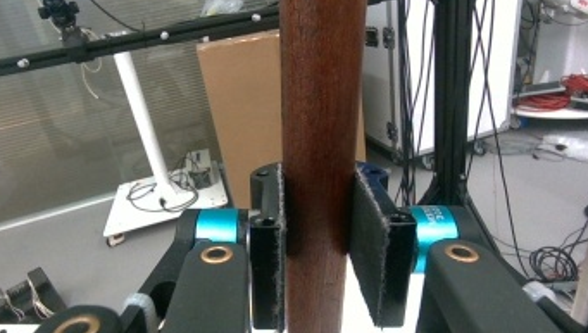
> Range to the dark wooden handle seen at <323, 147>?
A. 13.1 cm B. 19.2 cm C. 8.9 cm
C.
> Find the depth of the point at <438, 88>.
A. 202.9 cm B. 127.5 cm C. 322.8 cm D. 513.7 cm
B.
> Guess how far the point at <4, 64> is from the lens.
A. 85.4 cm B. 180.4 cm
A.
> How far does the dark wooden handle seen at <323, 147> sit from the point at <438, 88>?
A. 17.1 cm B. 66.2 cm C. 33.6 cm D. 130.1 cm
D.
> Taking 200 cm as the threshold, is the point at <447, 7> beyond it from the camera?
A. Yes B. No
B.
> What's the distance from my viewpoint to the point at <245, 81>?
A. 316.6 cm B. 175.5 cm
B.
